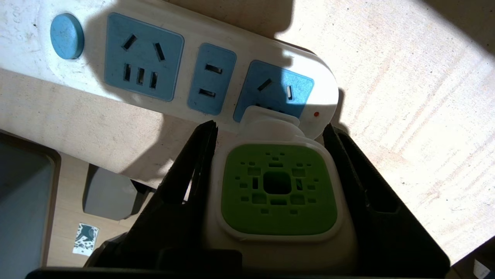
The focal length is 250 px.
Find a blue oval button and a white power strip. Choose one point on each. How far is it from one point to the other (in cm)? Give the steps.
Blue oval button: at (66, 29), depth ≈ 13.6 cm
White power strip: at (29, 58), depth ≈ 14.8 cm
Offset in the image plane ≈ 3.3 cm
Depth offset = 14.8 - 13.6 = 1.2 cm
Distance = √(offset in the image plane² + depth offset²) = √(3.3² + 1.2²) = 3.5 cm
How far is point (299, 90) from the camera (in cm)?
14.6
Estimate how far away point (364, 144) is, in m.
0.16
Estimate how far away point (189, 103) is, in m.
0.15
